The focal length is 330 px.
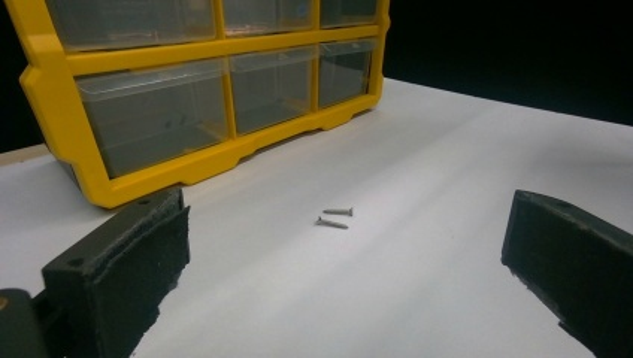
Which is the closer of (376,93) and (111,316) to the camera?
(111,316)

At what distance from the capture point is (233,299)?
0.19 m

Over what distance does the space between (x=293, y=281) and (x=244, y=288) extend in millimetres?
31

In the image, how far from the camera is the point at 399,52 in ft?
2.06

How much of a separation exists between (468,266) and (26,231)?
321 millimetres

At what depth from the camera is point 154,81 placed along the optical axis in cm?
24.3

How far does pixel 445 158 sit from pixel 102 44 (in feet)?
1.08

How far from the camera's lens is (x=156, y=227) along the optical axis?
0.260 ft

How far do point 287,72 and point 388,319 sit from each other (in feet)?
0.88

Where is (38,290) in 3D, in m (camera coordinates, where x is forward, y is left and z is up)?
(0.193, 0.167, -0.067)

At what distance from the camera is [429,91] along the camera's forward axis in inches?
22.88

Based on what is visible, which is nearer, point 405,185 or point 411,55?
point 405,185

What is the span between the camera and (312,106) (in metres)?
0.40

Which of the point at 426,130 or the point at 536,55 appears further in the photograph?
the point at 536,55

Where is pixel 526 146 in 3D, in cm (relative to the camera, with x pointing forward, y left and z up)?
(38.8, -25.3, 3.9)

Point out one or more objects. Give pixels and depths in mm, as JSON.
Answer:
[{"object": "yellow organizer", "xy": [52, 82], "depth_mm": 199}]

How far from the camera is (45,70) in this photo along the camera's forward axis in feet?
0.64

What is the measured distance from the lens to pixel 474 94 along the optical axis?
56.3 centimetres
